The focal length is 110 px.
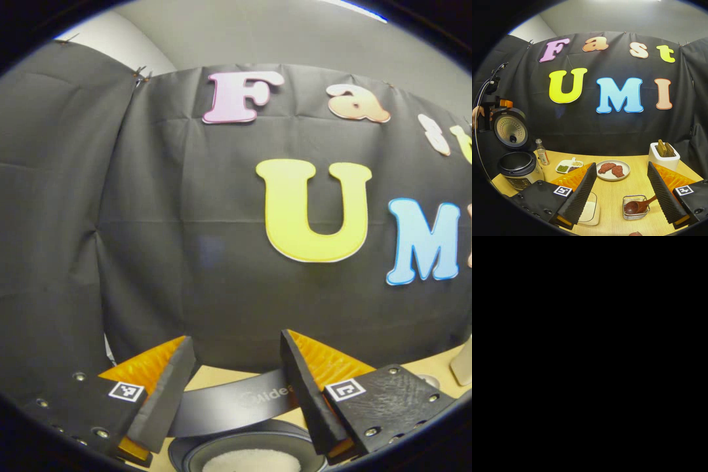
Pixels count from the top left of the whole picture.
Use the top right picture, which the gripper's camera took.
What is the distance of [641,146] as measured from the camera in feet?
2.544

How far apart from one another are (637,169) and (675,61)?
46.40 inches

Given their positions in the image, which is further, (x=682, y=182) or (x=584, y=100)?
(x=584, y=100)

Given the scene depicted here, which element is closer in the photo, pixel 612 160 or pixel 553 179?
pixel 553 179

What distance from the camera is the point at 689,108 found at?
605 mm

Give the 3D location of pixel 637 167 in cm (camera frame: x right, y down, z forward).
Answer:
(25.6, 33.5, 50.6)

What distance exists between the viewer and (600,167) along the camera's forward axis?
56.3cm

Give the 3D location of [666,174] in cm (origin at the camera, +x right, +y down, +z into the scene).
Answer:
(7.9, 7.5, 7.8)

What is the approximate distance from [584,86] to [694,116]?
1.016 meters

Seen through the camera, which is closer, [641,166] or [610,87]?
[641,166]

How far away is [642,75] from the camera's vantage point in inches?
28.62

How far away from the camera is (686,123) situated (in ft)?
2.088

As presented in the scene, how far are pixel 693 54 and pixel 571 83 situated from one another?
122.1 cm

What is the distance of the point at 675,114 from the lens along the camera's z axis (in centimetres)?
69.1

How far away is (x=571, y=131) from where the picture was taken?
0.840 meters

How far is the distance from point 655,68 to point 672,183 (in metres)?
0.990

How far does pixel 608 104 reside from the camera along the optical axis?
30.98 inches
